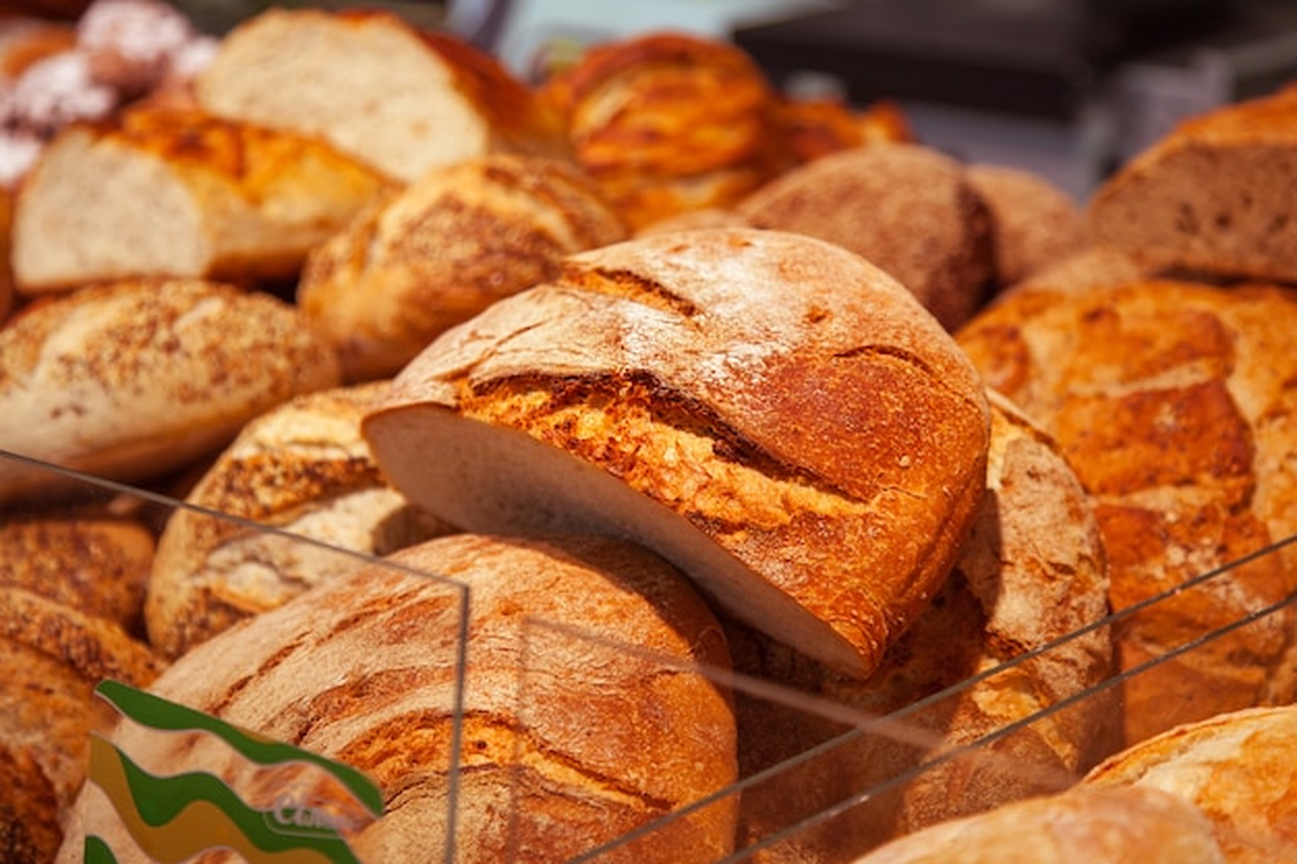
The real-world distance between pixel 780,291 and the crusty bread loaf at 711,429 is approximately 7.2 centimetres.
The crusty bread loaf at 711,429 has a depth from the camera of 77.6 centimetres.
Pixel 34,668 and pixel 450,365 sit about 18.9 centimetres from each other.
Subtracting the depth of pixel 780,291 from that of pixel 173,363 gives 20.1 centimetres.
Pixel 450,365 is at a depth of 82.5 centimetres.
